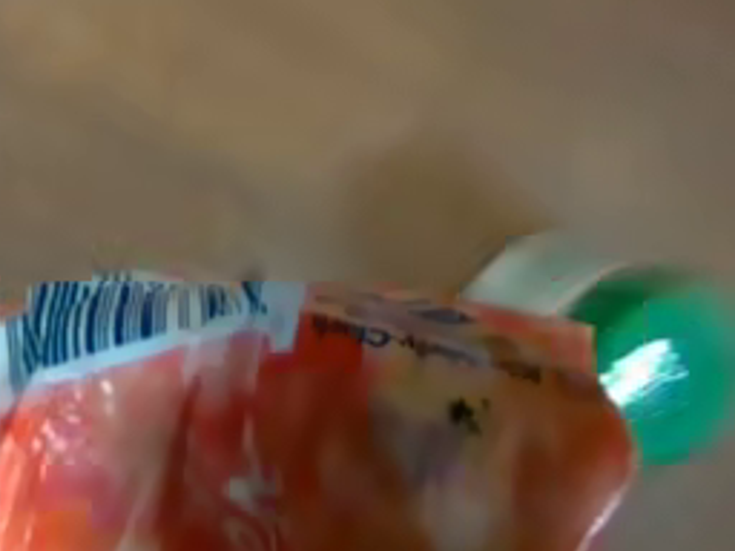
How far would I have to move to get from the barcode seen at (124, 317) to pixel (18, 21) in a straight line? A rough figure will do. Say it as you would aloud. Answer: twenty-seven centimetres
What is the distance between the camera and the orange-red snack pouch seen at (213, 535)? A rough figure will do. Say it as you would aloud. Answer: seven centimetres
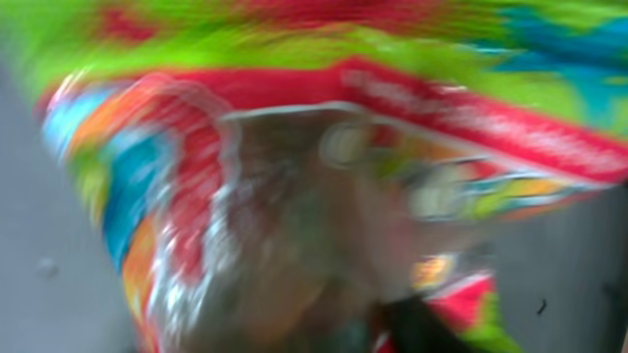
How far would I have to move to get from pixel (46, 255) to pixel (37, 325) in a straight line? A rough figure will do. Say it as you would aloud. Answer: three centimetres
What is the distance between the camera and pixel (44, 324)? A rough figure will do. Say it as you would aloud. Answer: ten centimetres
